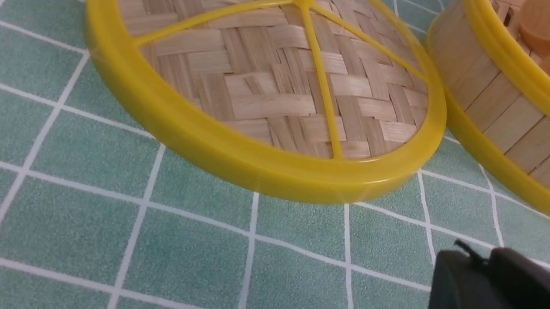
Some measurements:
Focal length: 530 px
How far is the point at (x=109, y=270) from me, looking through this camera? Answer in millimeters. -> Approximately 193 millimeters.
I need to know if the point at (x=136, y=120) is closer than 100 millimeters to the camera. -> No.
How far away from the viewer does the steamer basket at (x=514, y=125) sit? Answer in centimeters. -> Approximately 31.2 centimeters.
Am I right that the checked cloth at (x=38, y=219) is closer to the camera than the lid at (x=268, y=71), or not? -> Yes.
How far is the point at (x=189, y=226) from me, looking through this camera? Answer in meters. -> Approximately 0.219 meters.
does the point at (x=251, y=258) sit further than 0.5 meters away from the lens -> No.
